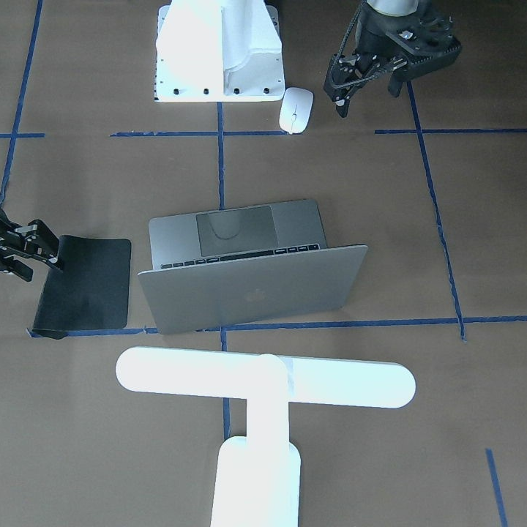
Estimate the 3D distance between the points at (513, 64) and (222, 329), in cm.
87.6
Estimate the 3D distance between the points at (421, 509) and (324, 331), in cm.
29.5
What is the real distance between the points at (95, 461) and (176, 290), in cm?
29.3
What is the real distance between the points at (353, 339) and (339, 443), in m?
0.167
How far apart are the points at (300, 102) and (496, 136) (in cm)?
40.3
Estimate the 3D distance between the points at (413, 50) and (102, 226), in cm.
58.6
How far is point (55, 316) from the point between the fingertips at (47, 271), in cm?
7.5
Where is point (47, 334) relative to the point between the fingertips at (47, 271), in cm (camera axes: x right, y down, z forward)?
-0.8, 10.2, 1.9
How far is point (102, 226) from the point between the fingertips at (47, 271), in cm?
14.5
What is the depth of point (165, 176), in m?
0.956
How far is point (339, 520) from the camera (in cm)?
72.6
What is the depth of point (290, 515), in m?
0.414
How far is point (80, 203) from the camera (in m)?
0.920
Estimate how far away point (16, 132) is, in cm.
97.6
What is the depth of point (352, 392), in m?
0.461
